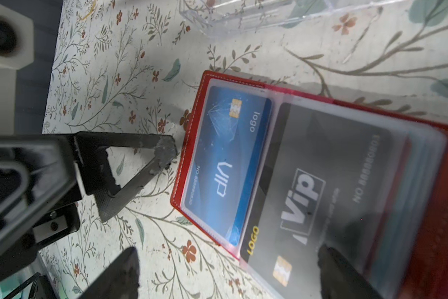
**Question:** Which way — right or left — should the gripper move to back off from the black VIP card located at (310, 188)? Return JSON.
**Answer:** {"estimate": "left"}

**Question:** To reach the blue VIP card located at (226, 165), which way would the black VIP card located at (310, 188) need to slide across the image, right or left? Return JSON.
**Answer:** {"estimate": "left"}

